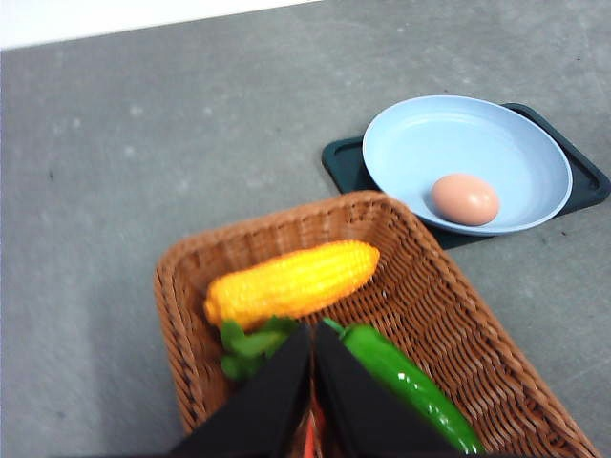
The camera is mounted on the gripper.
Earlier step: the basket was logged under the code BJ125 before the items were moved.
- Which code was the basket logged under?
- BJ125
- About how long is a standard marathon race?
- About 42 kilometres
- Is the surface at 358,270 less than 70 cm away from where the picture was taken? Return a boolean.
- True
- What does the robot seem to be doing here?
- Moving toy food items
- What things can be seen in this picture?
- A brown woven basket holding toy vegetables, a light blue plate with an egg-shaped item on it, a dark tray under the plate, a grey surface and a dark gripper.
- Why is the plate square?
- It isn't square; it's round.
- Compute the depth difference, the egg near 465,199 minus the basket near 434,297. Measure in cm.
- 7.0 cm
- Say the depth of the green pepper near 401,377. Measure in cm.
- 27.7 cm
